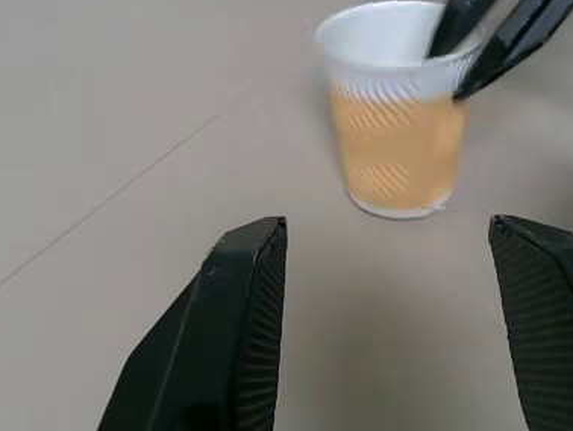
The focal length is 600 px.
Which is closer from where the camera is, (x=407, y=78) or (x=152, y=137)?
(x=407, y=78)

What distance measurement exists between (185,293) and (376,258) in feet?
0.73

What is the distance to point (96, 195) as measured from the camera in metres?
0.35

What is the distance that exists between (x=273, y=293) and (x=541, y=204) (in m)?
0.25

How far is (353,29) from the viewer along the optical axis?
0.930 ft

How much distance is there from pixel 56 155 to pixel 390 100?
0.22 m

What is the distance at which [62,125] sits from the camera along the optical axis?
0.39 meters

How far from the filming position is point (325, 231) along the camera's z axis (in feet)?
1.00

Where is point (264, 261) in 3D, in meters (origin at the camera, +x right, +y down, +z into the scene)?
(-0.003, 0.006, 0.082)

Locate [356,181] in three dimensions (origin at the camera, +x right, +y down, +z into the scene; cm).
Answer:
(3.5, -1.7, 29.6)

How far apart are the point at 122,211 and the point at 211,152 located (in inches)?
2.41

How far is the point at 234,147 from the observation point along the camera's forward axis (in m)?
0.35

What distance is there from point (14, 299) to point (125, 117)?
13.4 centimetres

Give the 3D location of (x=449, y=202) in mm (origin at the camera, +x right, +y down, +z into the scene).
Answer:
(84, -7, 305)

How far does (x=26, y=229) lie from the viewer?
1.110 ft

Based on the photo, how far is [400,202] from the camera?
29.2cm

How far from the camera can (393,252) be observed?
292 mm

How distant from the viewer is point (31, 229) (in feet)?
1.11
